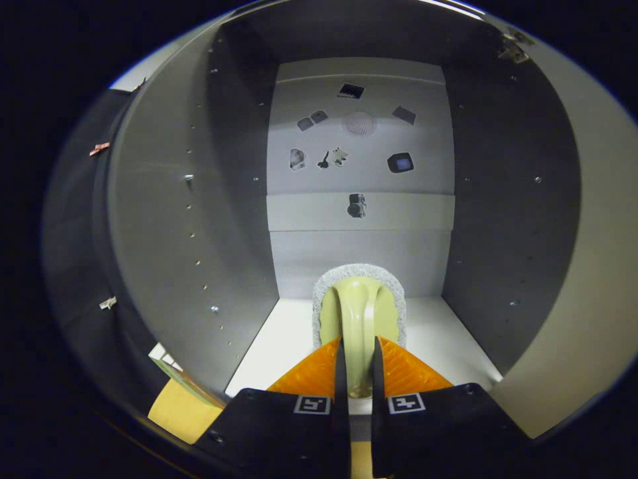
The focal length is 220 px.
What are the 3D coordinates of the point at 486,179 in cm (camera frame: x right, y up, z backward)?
(22.8, 10.2, -22.8)

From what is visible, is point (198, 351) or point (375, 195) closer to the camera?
point (198, 351)

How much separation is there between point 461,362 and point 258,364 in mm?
278

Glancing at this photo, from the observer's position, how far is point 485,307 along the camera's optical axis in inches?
8.98

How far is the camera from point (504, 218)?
195mm

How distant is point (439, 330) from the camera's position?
28.5cm

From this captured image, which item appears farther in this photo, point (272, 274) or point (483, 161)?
point (272, 274)

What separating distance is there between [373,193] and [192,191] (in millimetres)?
285

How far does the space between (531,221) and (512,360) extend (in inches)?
7.53

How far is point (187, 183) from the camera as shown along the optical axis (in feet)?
0.607

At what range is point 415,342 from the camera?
0.882 ft

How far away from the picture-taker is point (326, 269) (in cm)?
41.3

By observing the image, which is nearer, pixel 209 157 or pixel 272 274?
pixel 209 157

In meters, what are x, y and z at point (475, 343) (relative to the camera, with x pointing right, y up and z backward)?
(0.228, -0.183, -0.230)

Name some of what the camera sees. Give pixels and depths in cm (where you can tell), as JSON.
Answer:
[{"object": "scrubbing brush", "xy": [360, 305], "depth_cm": 14.1}, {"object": "cabinet door", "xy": [608, 267]}, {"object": "open grey cabinet", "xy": [514, 220], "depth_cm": 17.5}]

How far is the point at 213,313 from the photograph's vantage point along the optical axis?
0.218 metres

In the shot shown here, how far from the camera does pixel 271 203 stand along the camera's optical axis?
39.1 centimetres

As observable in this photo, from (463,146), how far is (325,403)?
0.412m
